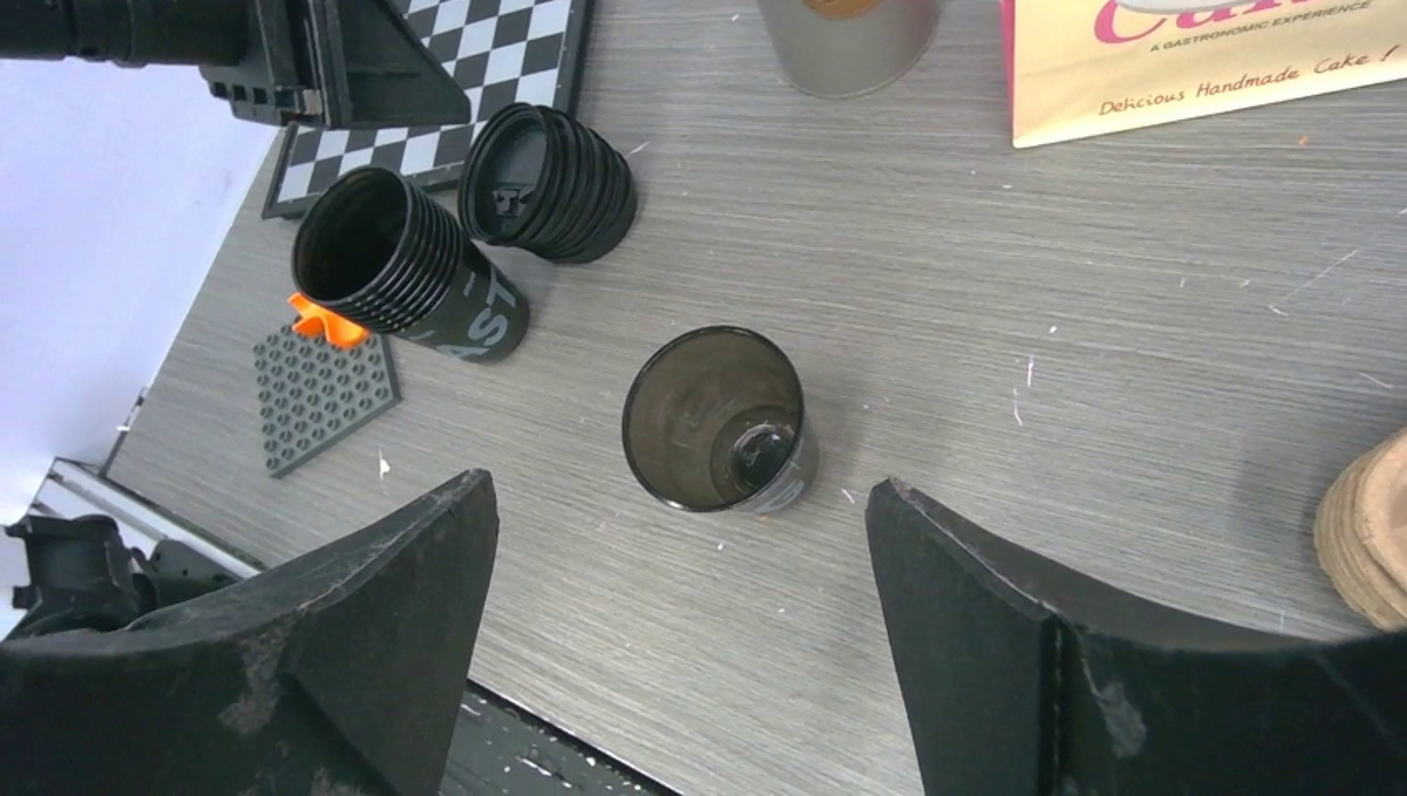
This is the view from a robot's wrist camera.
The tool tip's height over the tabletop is 25 cm.
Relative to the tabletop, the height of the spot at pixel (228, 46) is 25 cm.
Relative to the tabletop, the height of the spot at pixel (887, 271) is 0 cm.
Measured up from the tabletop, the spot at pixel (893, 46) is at 3 cm.
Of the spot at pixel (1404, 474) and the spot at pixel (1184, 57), the spot at pixel (1404, 474) is higher.
